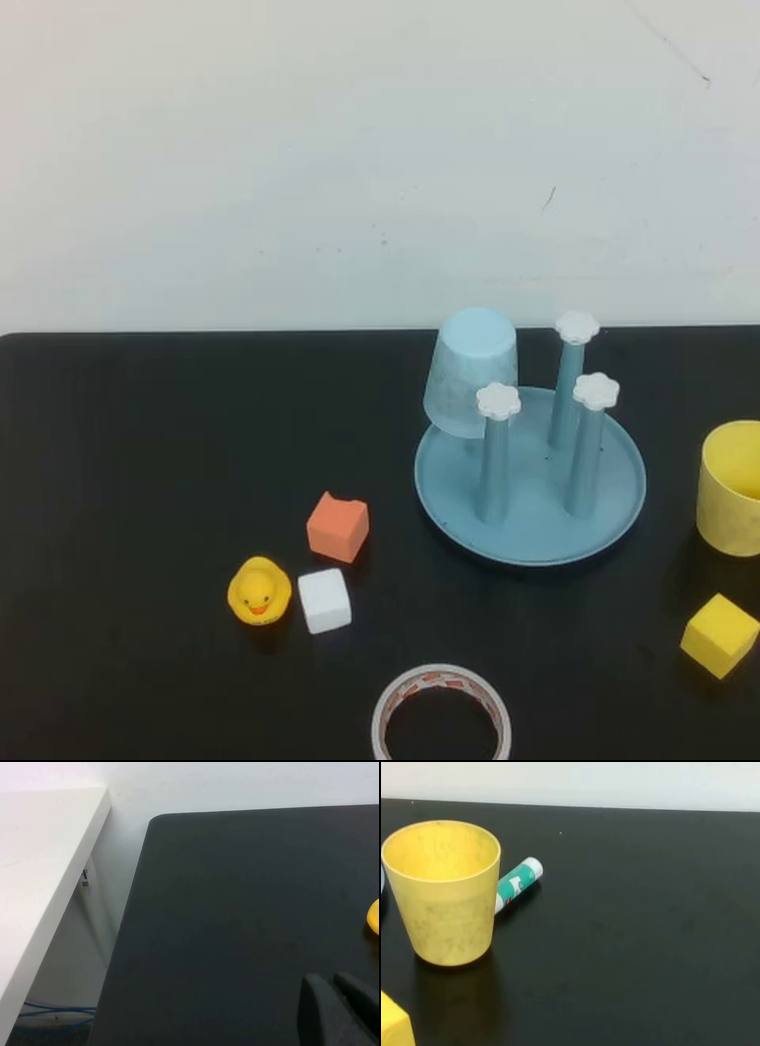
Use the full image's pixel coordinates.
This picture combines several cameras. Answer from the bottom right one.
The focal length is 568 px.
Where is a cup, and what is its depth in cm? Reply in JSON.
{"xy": [442, 891], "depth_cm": 35.5}
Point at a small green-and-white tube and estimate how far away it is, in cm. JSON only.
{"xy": [518, 883], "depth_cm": 46.9}
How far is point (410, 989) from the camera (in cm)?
38.8
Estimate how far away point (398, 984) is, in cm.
39.1
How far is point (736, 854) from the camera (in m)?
0.560
